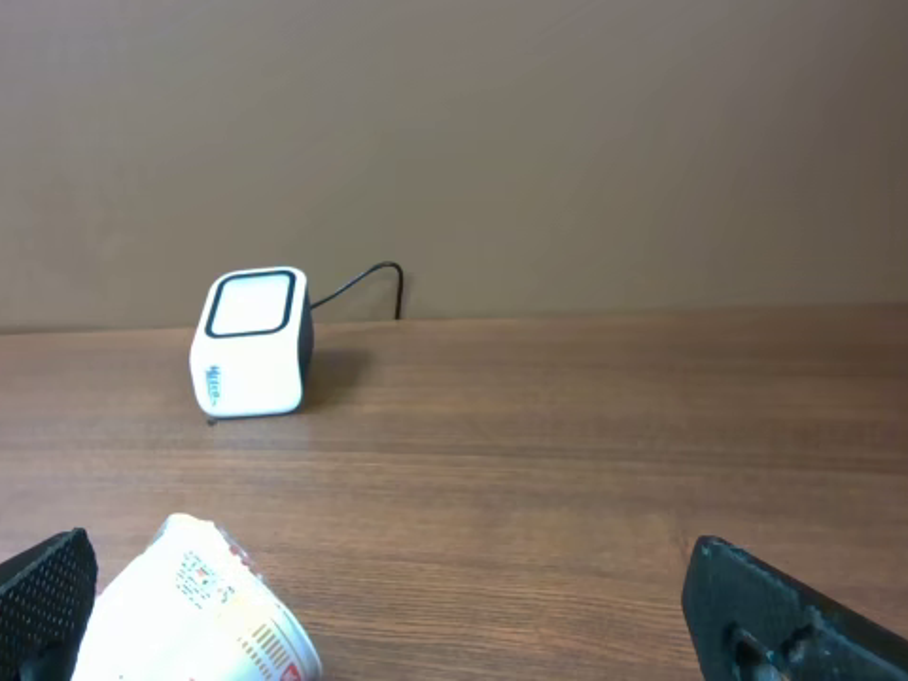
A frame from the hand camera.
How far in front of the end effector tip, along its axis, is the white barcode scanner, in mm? 372
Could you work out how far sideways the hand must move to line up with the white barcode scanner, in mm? left 110
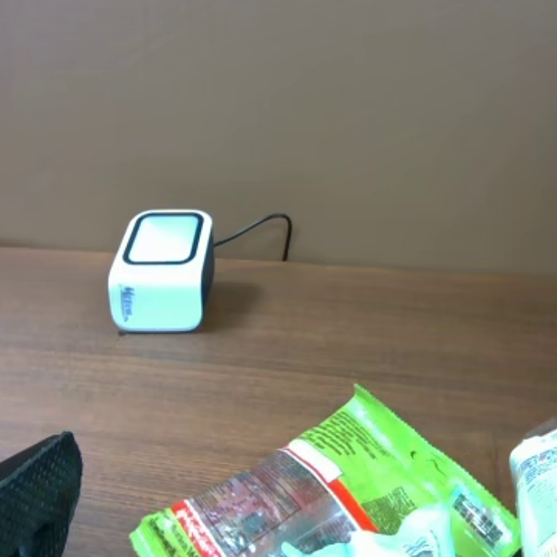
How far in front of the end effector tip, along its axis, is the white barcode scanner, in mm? 358
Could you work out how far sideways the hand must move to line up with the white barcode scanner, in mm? left 156
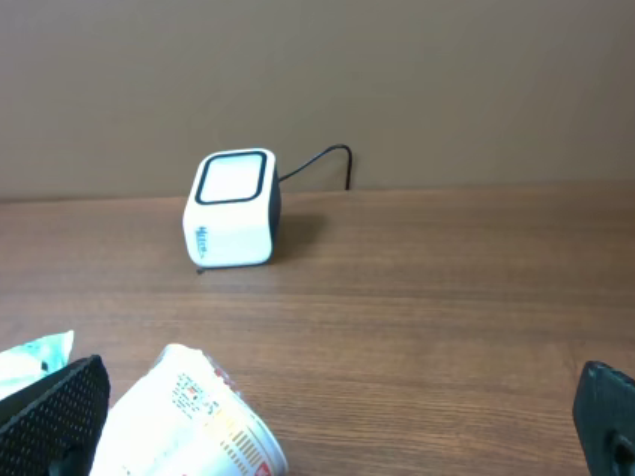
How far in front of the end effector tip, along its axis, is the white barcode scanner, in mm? 375
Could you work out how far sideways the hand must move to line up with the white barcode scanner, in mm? left 111
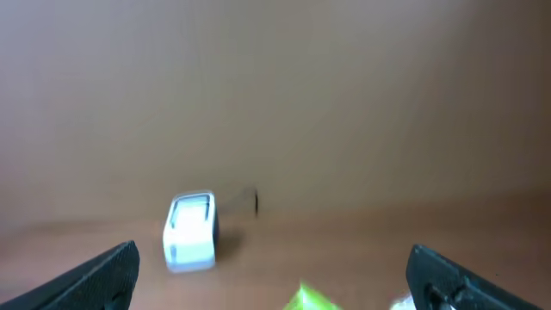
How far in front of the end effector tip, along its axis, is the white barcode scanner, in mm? 320
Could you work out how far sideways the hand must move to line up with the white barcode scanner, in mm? left 145
